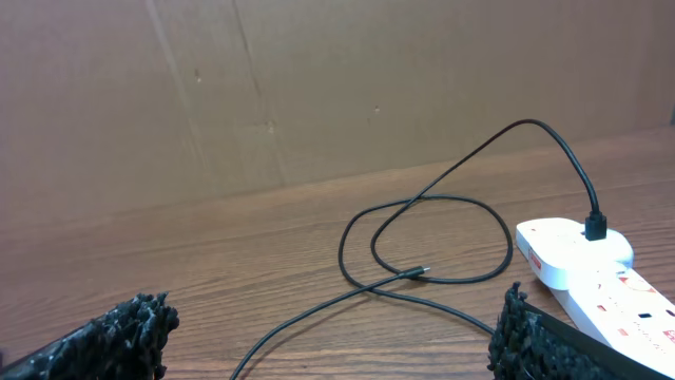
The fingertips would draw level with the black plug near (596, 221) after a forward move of 16.6 cm.
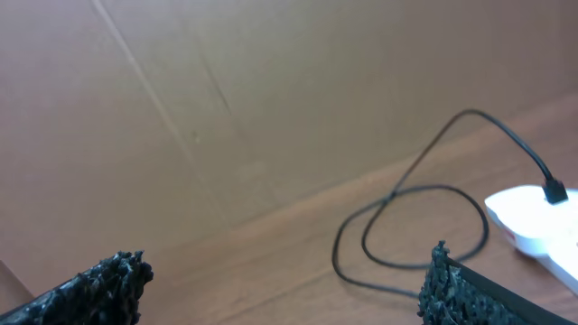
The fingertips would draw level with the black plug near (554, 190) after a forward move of 15.4 cm.
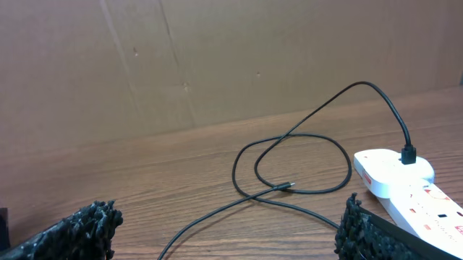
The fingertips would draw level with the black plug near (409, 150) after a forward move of 16.7 cm.
